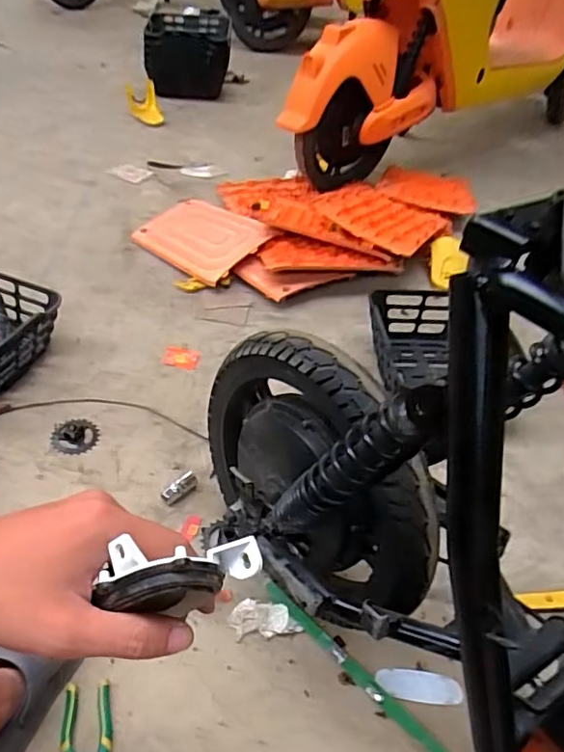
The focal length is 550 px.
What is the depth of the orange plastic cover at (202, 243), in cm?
145.3
